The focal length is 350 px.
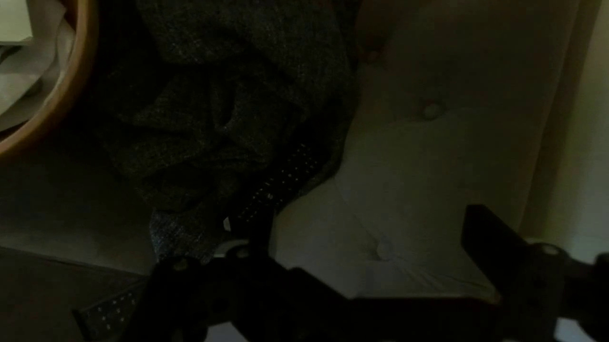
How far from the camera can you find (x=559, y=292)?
8.8 cm

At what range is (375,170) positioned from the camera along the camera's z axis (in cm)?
39.5

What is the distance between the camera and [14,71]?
306mm

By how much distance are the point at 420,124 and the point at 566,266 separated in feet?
0.925

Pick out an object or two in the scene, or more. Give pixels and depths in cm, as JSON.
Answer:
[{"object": "remote", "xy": [276, 187], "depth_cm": 43.4}, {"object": "blanket", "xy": [228, 104], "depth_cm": 35.6}]

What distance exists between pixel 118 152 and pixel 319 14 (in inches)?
9.75

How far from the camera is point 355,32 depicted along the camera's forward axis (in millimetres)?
466

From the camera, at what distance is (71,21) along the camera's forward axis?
324 millimetres

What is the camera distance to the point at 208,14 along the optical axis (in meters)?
0.311

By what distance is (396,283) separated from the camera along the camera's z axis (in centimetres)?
35.7

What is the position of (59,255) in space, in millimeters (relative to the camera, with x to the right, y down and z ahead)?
(-303, 105, 434)

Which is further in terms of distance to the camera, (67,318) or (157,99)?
(67,318)

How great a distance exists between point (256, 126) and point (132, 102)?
0.120 m

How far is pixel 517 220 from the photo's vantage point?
332 millimetres

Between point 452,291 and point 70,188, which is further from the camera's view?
point 70,188

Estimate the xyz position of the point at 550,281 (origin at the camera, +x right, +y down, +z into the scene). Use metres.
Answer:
(0.065, 0.029, 0.092)

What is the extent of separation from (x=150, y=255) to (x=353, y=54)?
1.228 feet
